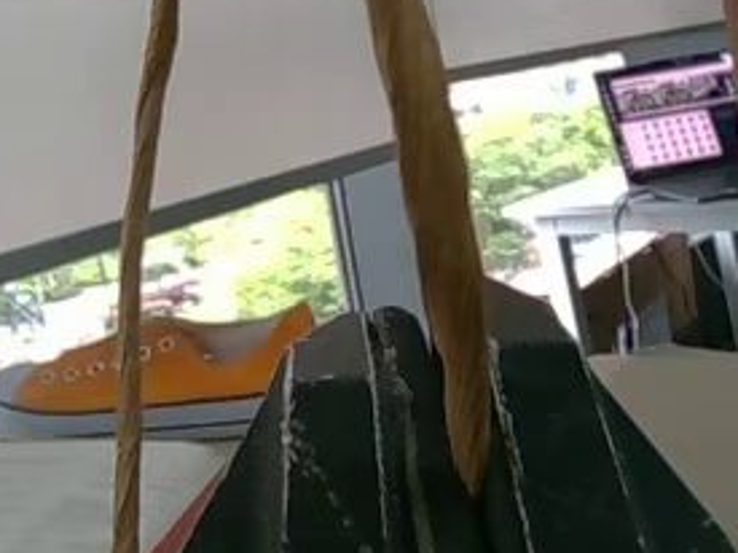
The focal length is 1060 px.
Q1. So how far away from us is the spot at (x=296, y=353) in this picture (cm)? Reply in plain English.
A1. About 7.6 centimetres from the camera.

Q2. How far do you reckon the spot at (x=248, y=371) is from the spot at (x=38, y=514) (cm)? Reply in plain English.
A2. Best guess: 19.3 centimetres.

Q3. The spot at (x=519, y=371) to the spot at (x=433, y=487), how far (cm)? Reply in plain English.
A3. I get 1.1 centimetres.

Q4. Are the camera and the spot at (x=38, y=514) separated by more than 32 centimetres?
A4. yes

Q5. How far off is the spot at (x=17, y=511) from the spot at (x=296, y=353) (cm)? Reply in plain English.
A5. That's roughly 50.5 centimetres.

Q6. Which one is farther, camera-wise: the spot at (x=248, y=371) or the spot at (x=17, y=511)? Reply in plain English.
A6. The spot at (x=248, y=371) is the farther one.

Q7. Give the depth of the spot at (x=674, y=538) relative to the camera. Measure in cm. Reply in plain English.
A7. The spot at (x=674, y=538) sits about 6.3 centimetres away.

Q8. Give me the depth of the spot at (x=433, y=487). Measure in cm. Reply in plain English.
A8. The camera is 6.6 centimetres from the spot at (x=433, y=487).

